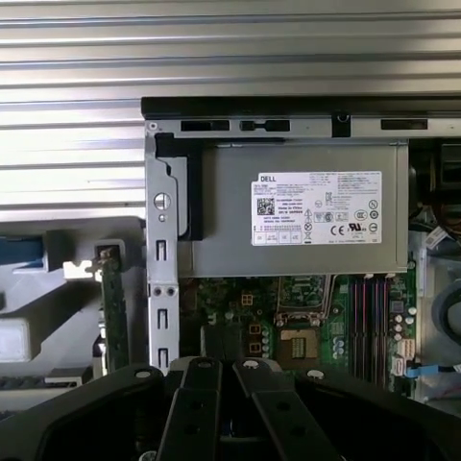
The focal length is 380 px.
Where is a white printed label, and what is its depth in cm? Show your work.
Position in the image: (316, 206)
Edge pixels: (251, 209), (381, 207)
Size in the image = sqrt((381 - 251)^2 + (209 - 207)^2) = 130 px
Actual size: about 7.7 cm
Distance from the camera = focal length * actual size / size in the image = 380 * 7.7 / 130 = 22.5 cm
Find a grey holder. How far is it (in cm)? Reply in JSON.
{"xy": [29, 278], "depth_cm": 37.0}
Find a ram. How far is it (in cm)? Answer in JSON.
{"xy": [112, 308], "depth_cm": 31.5}
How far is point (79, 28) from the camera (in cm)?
36.8
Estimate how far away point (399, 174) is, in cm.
22.4
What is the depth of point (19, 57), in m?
0.369
